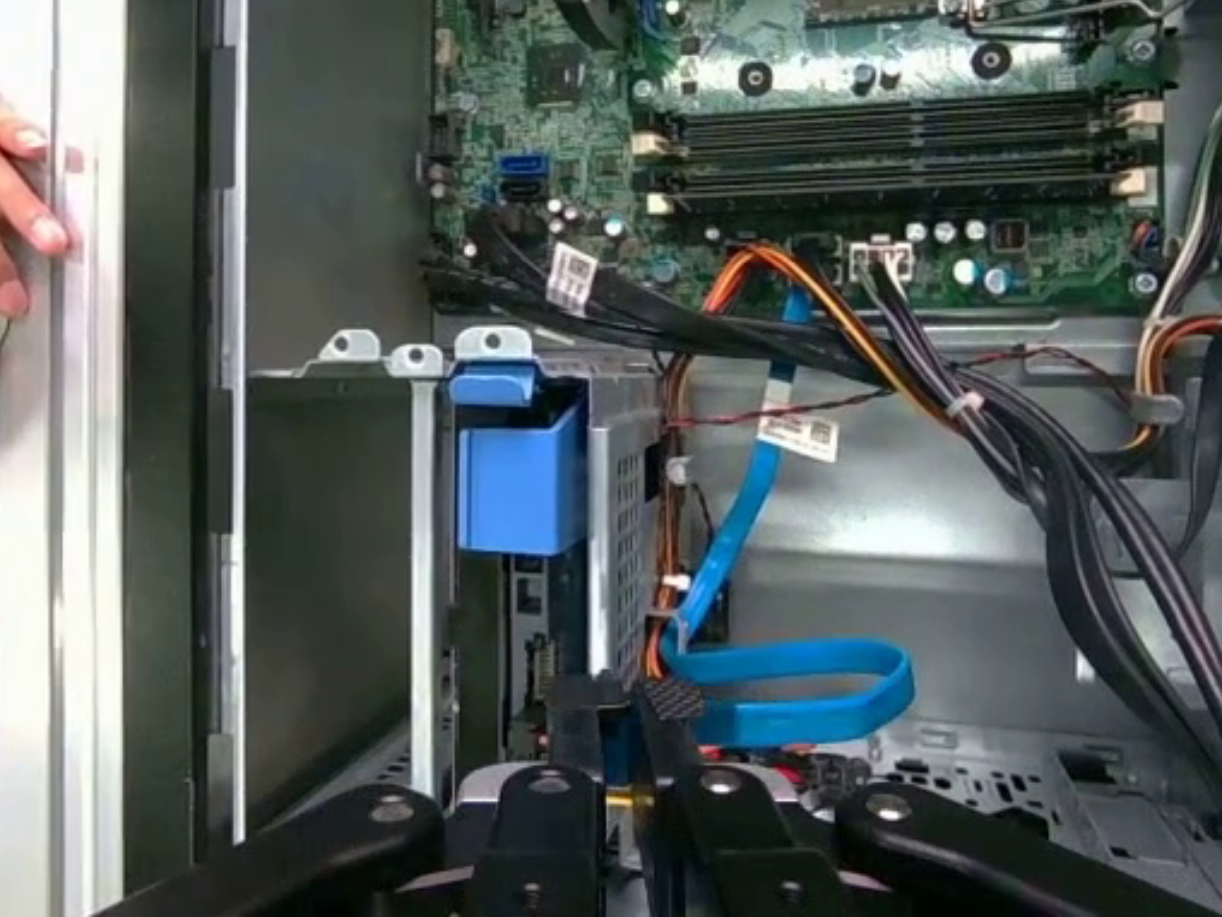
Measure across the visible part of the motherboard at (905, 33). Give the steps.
Actual size ≈ 24.7 cm
Edges: (436, 26), (1162, 37)
Size in the image = √((1162 - 436)² + (37 - 26)²) = 726 px
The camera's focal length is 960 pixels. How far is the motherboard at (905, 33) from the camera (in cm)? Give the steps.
Distance from the camera = focal length × actual size / size in the image = 960 × 24.7 / 726 = 32.7 cm
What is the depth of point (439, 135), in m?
0.357
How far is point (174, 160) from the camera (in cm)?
20.9
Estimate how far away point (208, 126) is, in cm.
21.2
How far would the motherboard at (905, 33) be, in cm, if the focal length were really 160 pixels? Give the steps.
Distance from the camera = focal length × actual size / size in the image = 160 × 24.7 / 726 = 5.4 cm
